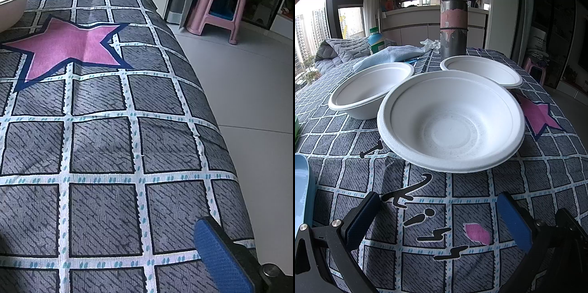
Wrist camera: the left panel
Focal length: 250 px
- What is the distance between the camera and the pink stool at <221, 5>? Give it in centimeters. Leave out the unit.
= 150.2
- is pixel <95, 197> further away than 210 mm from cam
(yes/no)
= no
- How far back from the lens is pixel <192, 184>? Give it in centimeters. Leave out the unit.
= 13.3
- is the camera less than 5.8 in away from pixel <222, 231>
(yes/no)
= yes
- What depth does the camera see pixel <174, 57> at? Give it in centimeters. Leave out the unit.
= 19.9
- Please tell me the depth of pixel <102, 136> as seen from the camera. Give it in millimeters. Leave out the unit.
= 138
